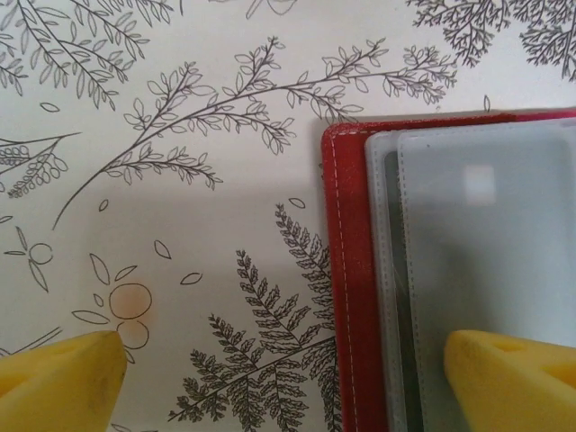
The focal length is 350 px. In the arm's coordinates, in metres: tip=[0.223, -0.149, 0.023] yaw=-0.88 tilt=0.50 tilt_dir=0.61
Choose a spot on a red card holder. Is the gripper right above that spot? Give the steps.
Red card holder: pixel (355, 290)
Where the gripper would land: (295, 332)
Offset right in the picture ≈ 0.017 m
Offset up in the picture ≈ 0.013 m
Picture right, in the arm's axes = (cos(yaw), sin(yaw)) = (cos(-0.88), sin(-0.88)) = (0.637, -0.771)
Picture up, in the arm's axes = (-sin(yaw), cos(yaw)) = (0.771, 0.637)
Move = offset right · picture right + offset up · picture up = 0.017 · (0.637, -0.771) + 0.013 · (0.771, 0.637) = (0.021, -0.005) m
Target = tip + move = (0.223, -0.149) + (0.021, -0.005) = (0.244, -0.154) m
Length of the move = √(0.021² + (-0.005)²) = 0.022 m
Lined up (within 0.02 m)? 0.022 ≥ 0.02, so no
